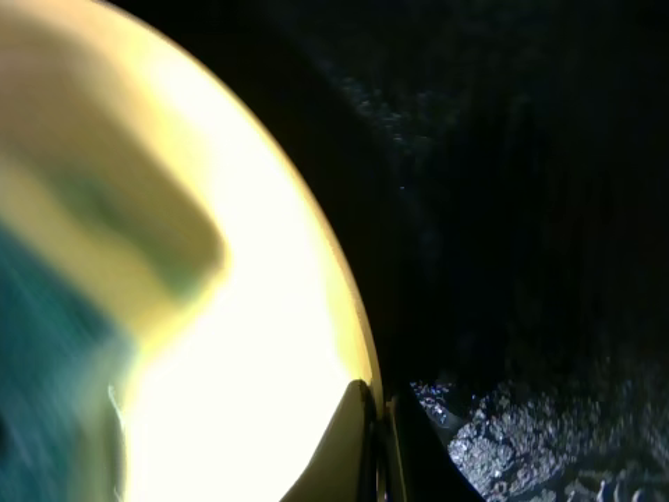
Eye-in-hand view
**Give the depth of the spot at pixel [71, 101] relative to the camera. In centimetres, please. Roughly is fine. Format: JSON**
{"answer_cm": 12}

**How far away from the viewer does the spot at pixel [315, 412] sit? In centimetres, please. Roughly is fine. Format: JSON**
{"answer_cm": 11}

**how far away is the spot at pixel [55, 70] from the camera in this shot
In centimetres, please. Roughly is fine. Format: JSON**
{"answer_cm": 12}

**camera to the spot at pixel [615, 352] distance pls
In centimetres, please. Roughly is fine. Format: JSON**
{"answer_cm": 9}

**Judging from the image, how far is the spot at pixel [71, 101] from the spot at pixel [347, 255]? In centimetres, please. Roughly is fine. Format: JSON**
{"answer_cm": 8}

